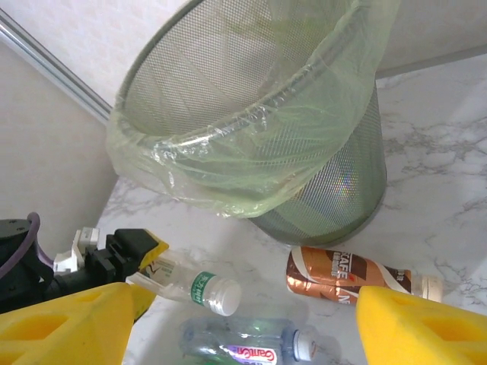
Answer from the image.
Input: If the photo is cropped starting at the upper edge, would the white cap @ (305,338) be removed before the brown bottle @ (327,274)?
Output: No.
Input: For the shortest reach from an image edge to the brown bottle @ (327,274), should the arm enter from the right or left edge?
Output: Right.
Input: Is the brown bottle @ (327,274) lost if only the left half of the frame is kept?
Output: Yes.
